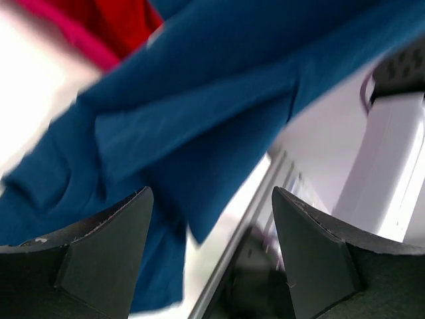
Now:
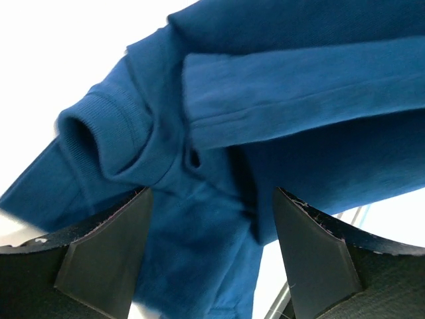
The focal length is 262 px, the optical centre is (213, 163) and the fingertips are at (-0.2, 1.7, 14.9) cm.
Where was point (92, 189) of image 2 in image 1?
[35, 223]
